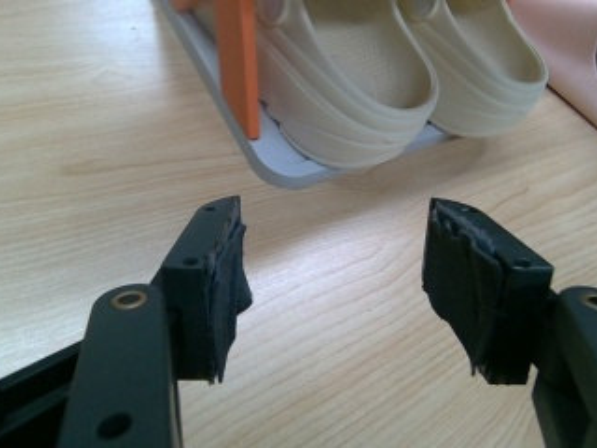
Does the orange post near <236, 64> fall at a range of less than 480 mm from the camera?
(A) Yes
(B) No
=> (A) Yes
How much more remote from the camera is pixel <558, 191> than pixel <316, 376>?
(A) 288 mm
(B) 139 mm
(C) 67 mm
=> (B) 139 mm
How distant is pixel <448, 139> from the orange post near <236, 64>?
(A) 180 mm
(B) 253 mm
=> (A) 180 mm
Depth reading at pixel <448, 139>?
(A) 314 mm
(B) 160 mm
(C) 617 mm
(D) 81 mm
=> (A) 314 mm
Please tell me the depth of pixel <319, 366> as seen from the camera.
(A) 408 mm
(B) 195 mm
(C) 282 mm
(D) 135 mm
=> (B) 195 mm
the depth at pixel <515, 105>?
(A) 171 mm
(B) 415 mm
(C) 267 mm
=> (C) 267 mm
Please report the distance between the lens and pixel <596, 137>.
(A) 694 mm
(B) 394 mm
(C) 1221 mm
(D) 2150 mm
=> (B) 394 mm
